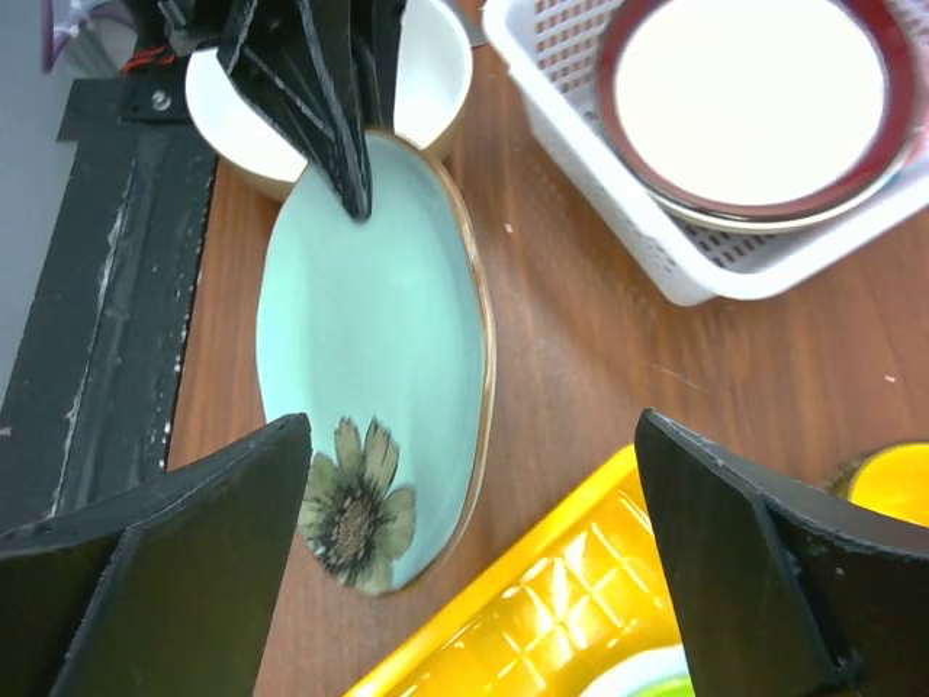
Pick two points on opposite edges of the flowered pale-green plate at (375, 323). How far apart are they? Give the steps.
Real span ≈ 18.4 cm
Edges: (375, 131), (375, 593)
Apparent span = 593 − 131 = 462 px
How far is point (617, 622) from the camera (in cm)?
32.9
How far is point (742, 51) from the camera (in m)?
0.38
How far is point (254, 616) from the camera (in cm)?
11.3
